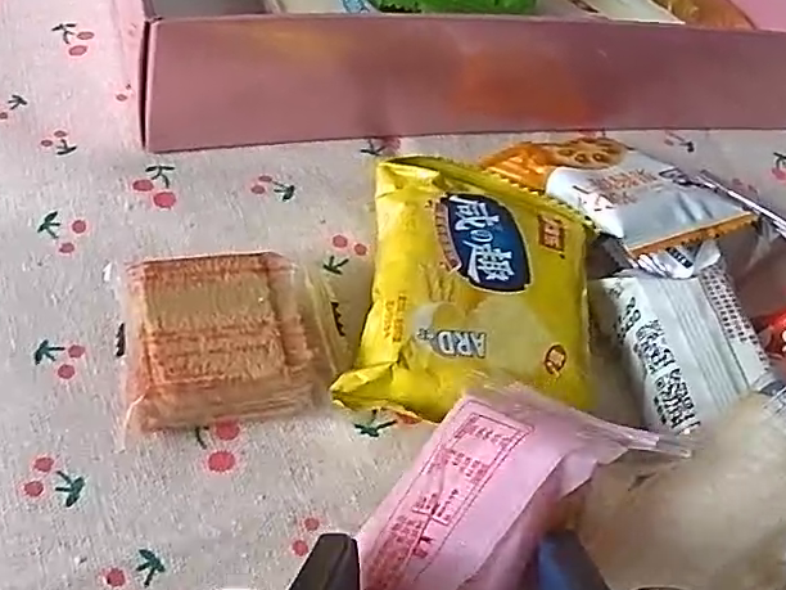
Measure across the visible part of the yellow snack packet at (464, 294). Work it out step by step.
Real size: about 5.4 cm
Opposite edges: (372, 280), (592, 315)
Apparent size = sqrt((592 - 372)^2 + (315 - 280)^2) = 223 px
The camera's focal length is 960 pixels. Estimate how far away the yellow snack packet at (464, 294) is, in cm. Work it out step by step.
Distance = focal length * real size / apparent size = 960 * 5.4 / 223 = 23.2 cm
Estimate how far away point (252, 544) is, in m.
0.19
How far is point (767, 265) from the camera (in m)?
0.29
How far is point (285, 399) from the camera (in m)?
0.21
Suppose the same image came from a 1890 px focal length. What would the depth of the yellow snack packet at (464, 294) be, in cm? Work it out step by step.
Distance = focal length * real size / apparent size = 1890 * 5.4 / 223 = 45.8 cm
